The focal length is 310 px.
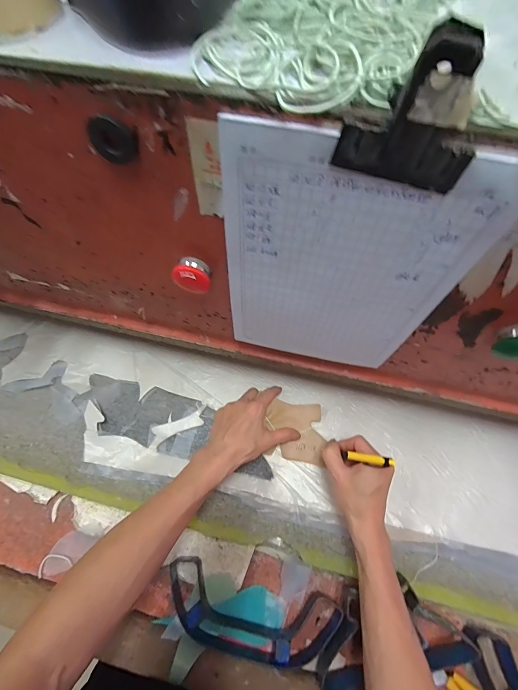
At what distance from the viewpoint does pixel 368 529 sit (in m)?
0.38

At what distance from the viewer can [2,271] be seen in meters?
0.43

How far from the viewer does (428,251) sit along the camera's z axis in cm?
23.0

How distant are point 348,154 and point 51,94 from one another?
19.2cm

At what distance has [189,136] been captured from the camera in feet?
0.66

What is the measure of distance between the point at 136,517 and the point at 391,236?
39.2 centimetres

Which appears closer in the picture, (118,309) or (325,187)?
(325,187)

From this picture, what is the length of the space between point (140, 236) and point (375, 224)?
215 millimetres

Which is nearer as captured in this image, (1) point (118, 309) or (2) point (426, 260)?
(2) point (426, 260)

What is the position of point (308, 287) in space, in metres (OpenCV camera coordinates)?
(0.047, -0.054, 0.289)

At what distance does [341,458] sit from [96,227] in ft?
1.32

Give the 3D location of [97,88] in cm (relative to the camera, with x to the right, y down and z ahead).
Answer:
(-9.9, -15.7, 18.8)

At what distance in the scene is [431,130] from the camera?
0.540 ft

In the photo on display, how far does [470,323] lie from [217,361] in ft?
1.27

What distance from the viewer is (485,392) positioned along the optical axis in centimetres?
40.6

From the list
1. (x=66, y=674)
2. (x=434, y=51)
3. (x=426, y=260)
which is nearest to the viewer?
(x=434, y=51)

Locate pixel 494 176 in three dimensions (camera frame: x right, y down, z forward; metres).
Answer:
(0.134, -0.096, 0.176)

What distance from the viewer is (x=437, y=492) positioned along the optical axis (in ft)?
1.53

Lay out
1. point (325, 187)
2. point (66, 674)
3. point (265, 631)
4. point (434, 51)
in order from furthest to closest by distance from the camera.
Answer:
1. point (265, 631)
2. point (66, 674)
3. point (325, 187)
4. point (434, 51)

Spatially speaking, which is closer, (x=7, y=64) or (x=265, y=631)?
(x=7, y=64)

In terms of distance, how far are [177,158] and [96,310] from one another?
0.32m

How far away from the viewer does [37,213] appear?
0.30m

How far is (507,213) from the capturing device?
190 mm
